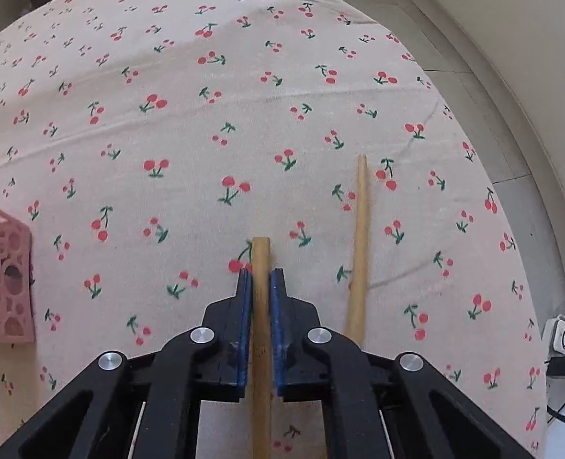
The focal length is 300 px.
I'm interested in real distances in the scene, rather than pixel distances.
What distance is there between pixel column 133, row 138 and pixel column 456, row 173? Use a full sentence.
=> The segment joining pixel column 133, row 138 and pixel column 456, row 173 has a length of 19 cm.
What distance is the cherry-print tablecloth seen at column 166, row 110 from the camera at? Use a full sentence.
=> The camera's distance to the cherry-print tablecloth seen at column 166, row 110 comes out to 15 cm.
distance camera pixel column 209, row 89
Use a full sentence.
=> Seen from the camera, pixel column 209, row 89 lies at a depth of 16 cm.
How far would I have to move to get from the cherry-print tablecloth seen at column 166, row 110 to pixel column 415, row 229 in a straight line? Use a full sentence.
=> The straight-line distance between the cherry-print tablecloth seen at column 166, row 110 and pixel column 415, row 229 is 15 cm.
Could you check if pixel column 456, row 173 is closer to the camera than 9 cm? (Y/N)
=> N
